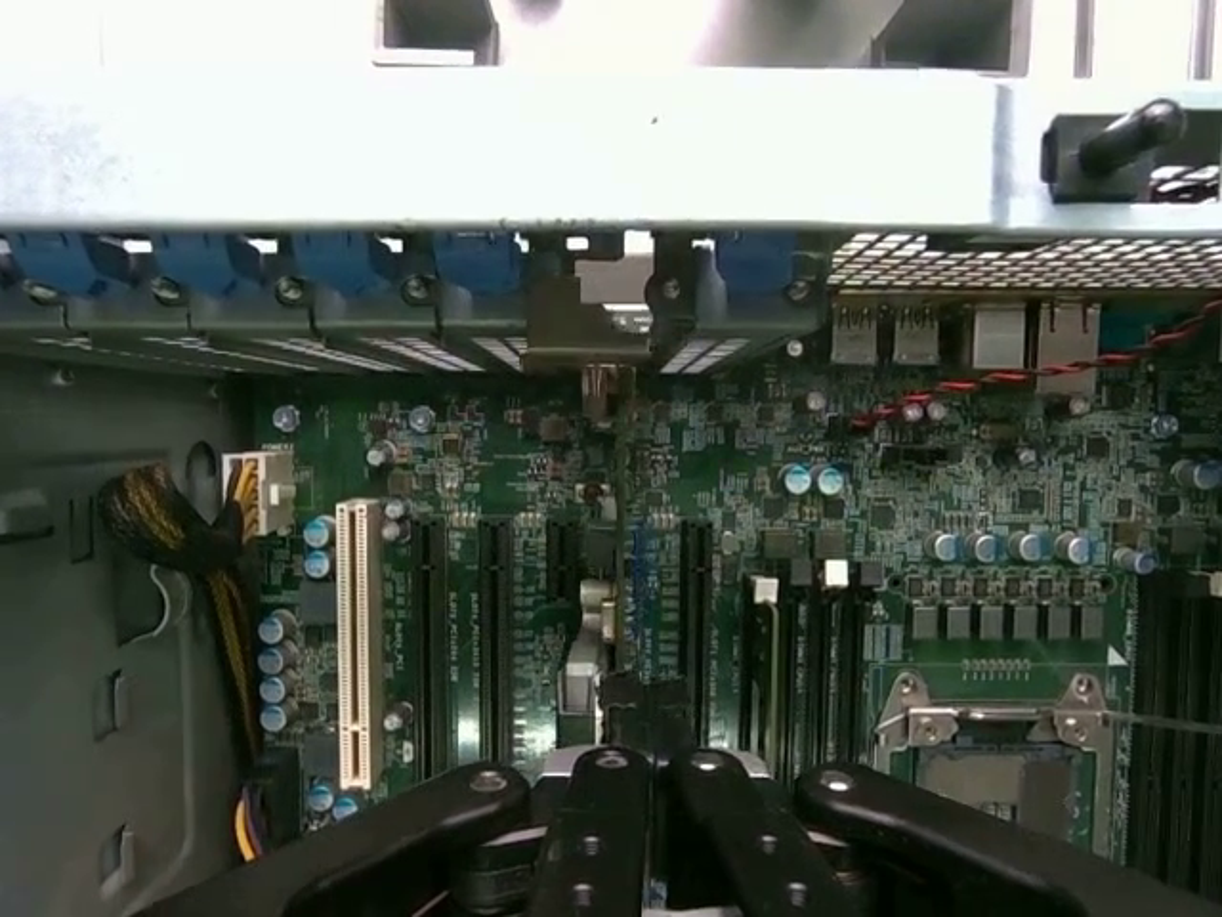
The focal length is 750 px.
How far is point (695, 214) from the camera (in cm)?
8.0
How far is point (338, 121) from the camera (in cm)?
7.9
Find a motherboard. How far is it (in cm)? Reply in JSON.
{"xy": [905, 593], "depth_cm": 23.3}
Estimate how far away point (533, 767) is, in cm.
23.4
